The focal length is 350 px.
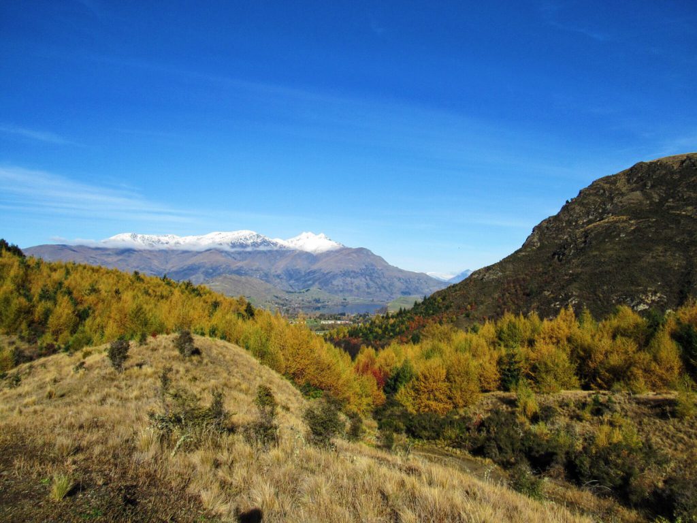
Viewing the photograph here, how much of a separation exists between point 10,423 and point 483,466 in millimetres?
37120

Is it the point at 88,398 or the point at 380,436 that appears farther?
the point at 380,436

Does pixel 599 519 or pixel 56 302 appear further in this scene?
pixel 56 302

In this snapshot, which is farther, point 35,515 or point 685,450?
point 685,450

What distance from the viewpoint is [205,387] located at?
89.9ft

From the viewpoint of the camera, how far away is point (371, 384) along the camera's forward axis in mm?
56281

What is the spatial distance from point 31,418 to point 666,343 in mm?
54845

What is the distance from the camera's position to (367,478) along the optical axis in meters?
7.43

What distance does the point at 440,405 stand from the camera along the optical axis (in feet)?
154

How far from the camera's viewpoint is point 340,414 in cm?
3475

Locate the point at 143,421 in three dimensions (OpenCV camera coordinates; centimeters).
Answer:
(-624, 485, 1067)

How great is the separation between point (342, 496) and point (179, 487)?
309 cm

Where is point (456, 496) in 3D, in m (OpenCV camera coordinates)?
(2.01, 4.38, 6.55)

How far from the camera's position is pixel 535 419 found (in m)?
39.6

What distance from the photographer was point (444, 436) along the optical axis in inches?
1668

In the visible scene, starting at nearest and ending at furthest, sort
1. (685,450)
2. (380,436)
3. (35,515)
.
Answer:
(35,515) < (685,450) < (380,436)

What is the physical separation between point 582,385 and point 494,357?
11450 mm

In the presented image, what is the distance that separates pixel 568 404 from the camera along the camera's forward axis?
1545 inches

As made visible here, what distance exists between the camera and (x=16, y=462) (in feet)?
21.5

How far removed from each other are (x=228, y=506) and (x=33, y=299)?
67.4m

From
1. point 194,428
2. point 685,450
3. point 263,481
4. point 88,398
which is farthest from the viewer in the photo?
point 685,450

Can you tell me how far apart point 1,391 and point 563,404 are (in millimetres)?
50767

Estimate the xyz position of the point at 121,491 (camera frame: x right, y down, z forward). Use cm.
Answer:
(-392, 397, 606)
